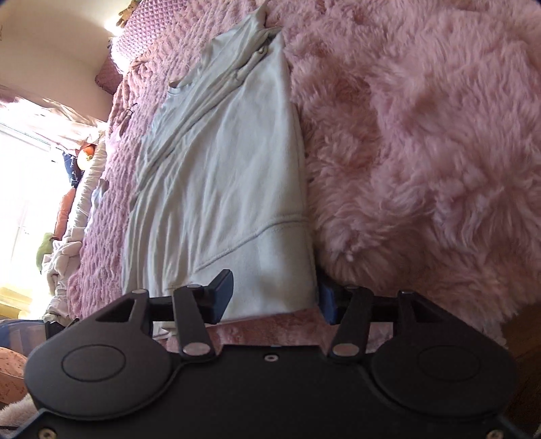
Operator: The spot at pixel column 291, row 323: more than 10cm from the lens or not?
Robot: Yes.
Operator: What is the distance between the spot at pixel column 336, row 408 and the spot at pixel column 291, row 323, measured point to point?
Robot: It comes to 9.3cm.
Operator: What is the distance between the camera and the spot at pixel column 226, row 383?
Robot: Estimated at 4.6cm.
